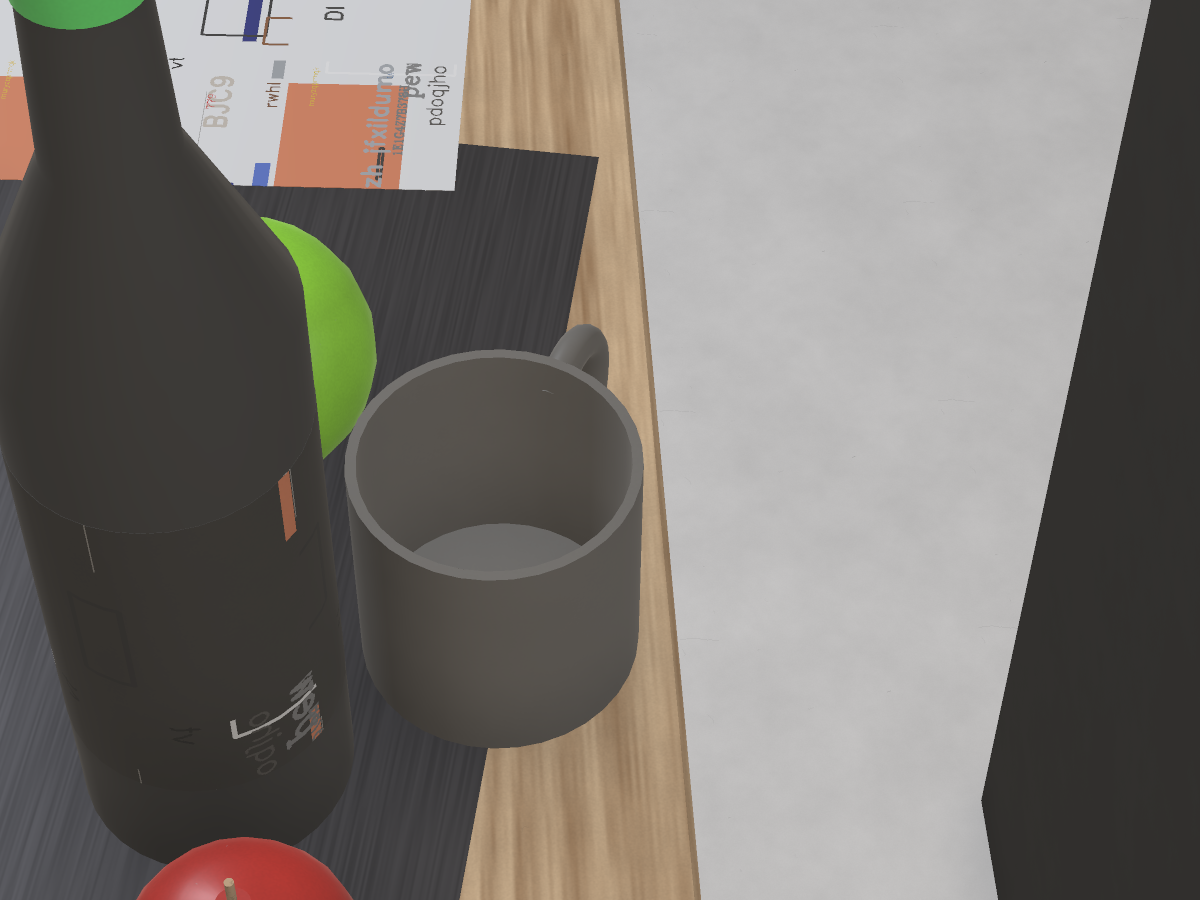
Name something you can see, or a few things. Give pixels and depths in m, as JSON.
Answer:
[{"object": "mug", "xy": [498, 503], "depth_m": 0.813}]

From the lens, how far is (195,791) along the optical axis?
0.717 m

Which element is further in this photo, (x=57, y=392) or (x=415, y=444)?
(x=415, y=444)

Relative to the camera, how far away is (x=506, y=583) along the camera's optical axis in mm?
714

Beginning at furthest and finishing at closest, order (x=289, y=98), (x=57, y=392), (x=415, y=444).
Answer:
(x=289, y=98) → (x=415, y=444) → (x=57, y=392)

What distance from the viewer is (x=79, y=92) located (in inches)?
21.93

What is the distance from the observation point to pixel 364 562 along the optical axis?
0.740m

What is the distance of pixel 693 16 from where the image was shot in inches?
87.38

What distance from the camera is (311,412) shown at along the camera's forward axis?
0.651 meters

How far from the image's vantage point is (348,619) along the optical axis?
802 millimetres

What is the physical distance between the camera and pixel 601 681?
0.770 m

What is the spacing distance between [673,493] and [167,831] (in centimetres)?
118.1

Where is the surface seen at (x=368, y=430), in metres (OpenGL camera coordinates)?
(-0.064, 0.005, -0.750)

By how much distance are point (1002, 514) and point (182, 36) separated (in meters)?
1.038

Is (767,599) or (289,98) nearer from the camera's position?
(289,98)

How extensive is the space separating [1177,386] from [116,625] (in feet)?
2.180

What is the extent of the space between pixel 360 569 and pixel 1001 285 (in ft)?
4.400

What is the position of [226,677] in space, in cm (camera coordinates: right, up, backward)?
(-9.3, -5.7, -68.1)
